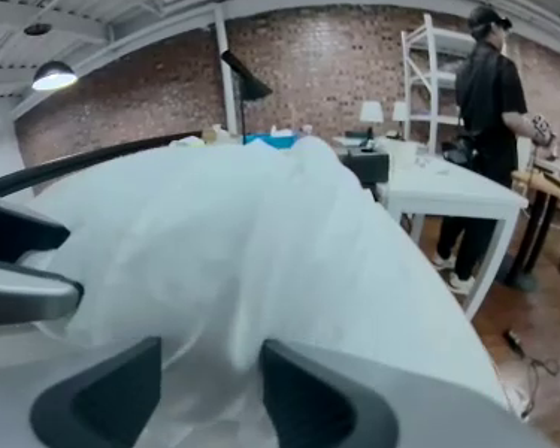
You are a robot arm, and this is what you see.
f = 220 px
- extra camera distance the surface at (45,76) compared to the surface at (24,187): 0.74m.
- distance from camera to the surface at (121,64): 2.46m.
- distance from camera to the surface at (211,82): 2.60m.
- the surface at (236,88) distance from viewpoint: 2.61m.
- depth at the surface at (290,64): 2.47m.
- the surface at (202,35) depth value: 2.34m.
